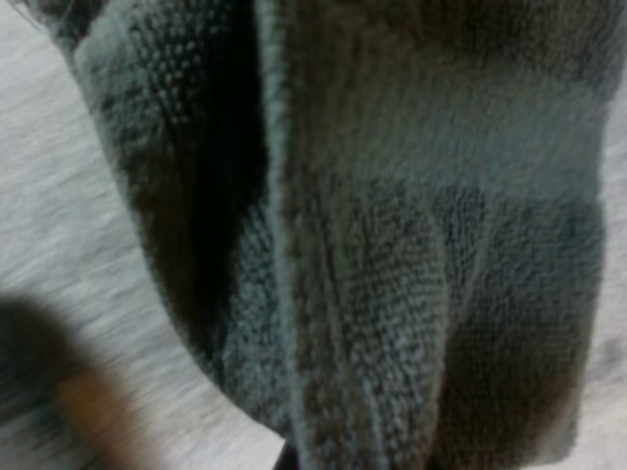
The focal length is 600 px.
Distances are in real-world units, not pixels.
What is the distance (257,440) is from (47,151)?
4.23 inches

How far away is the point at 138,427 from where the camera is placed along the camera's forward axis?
0.617 ft

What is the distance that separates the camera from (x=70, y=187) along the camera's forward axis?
174mm

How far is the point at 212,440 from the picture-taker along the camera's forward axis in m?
0.190

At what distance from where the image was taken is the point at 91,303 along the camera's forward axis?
18.1 cm

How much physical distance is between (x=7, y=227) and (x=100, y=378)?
0.053 m

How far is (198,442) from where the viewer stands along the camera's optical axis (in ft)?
0.624

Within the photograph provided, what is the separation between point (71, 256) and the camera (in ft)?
0.583

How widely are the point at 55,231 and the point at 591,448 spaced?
0.182 metres

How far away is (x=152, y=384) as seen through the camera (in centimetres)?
18.6

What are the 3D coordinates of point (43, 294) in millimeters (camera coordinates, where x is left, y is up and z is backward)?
(84, -15, -180)

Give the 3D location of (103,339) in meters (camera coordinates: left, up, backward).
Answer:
(0.068, -0.029, -0.183)

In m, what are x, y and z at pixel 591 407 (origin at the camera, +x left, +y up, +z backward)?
(-0.085, -0.052, -0.194)

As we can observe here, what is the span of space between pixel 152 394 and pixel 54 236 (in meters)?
0.056

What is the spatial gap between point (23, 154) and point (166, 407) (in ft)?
0.283

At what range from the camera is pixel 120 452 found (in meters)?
0.188

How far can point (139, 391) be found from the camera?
0.186 meters
